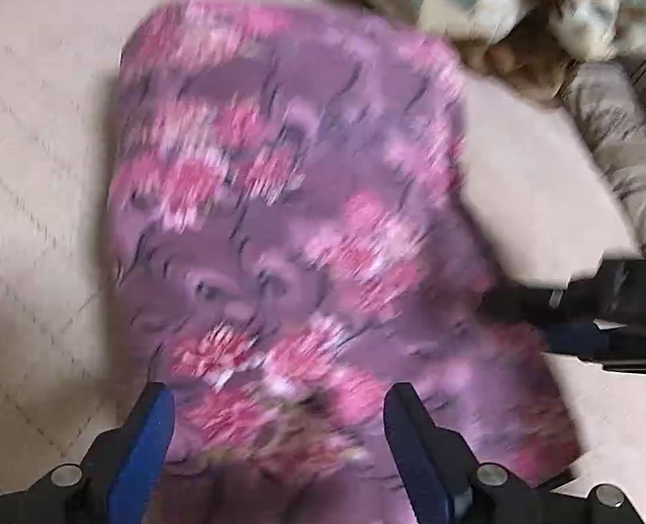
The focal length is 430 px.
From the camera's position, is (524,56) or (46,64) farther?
(524,56)

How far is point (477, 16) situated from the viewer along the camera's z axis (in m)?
0.335

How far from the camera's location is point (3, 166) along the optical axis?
187 mm

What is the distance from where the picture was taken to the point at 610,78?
440 millimetres

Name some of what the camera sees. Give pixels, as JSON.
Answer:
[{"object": "purple floral garment", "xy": [283, 257]}]

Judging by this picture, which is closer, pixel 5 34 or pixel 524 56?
pixel 5 34

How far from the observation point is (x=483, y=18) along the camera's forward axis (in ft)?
1.101

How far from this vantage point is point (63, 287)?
17.5 centimetres

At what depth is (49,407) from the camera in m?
0.148

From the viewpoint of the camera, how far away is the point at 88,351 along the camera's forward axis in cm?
16.7

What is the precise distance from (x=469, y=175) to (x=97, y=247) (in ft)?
0.883

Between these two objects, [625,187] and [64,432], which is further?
[625,187]

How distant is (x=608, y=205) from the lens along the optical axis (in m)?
0.398

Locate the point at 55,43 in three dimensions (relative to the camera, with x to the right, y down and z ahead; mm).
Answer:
(-198, -171, 247)

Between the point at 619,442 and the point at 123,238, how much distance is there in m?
0.371

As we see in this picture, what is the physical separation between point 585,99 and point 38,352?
606mm

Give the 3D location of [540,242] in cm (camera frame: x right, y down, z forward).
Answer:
(17.7, -1.7, 31.5)

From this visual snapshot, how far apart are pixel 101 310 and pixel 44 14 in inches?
11.29
